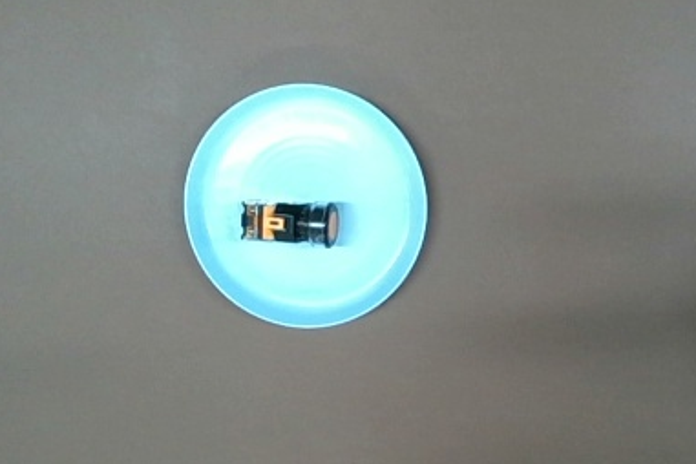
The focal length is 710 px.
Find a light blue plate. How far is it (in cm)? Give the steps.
Position in the image: (296, 143)
Edge pixels: (305, 84), (305, 327)
Span in the image = 327 - 84 = 243 px
Actual span ≈ 18.6 cm
Depth = focal length * actual span / span in the image = 710 * 18.6 / 243 = 54.3 cm
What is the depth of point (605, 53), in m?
0.533
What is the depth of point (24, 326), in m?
0.574
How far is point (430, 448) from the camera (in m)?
0.586
